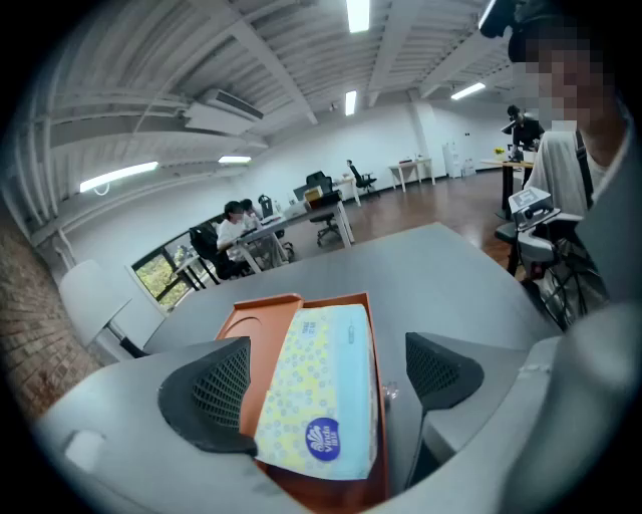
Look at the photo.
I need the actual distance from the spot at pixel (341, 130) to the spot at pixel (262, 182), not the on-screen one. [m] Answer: About 2.745 meters apart.
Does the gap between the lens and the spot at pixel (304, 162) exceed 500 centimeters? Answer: No.
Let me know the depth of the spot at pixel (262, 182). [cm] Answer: It's roughly 421.9 centimeters from the lens.
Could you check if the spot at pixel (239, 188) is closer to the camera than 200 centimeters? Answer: No.
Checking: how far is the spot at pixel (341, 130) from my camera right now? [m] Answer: Looks like 3.294 meters.
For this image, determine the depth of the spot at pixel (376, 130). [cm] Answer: Its depth is about 315.9 centimeters.
